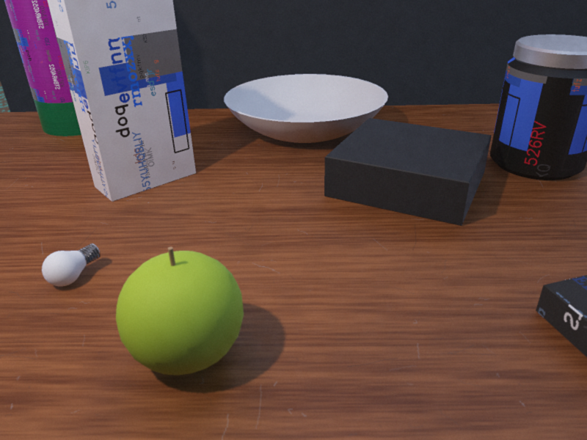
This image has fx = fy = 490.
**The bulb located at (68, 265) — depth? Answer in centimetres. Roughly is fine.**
32 cm

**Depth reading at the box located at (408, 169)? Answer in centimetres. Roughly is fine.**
39 cm

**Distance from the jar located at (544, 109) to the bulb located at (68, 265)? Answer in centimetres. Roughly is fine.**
40 cm

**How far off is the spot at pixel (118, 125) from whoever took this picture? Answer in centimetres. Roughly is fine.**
41 cm

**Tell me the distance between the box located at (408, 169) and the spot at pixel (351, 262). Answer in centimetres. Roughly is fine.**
10 cm

